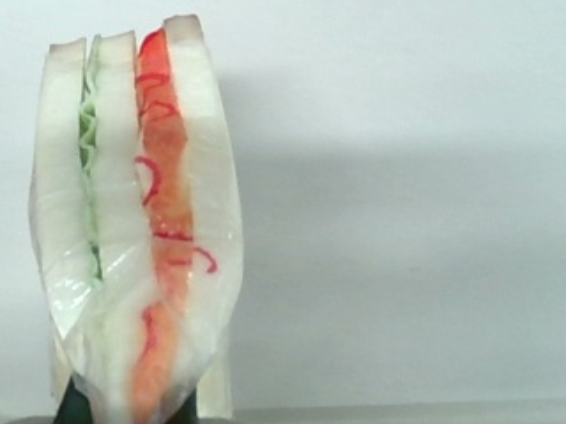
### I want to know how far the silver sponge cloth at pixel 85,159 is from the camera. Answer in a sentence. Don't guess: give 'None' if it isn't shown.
None

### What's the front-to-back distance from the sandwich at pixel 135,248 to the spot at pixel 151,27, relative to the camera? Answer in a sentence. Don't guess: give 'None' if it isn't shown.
Measured from the camera, the spot at pixel 151,27 sits behind the sandwich at pixel 135,248 by 16.1 cm.

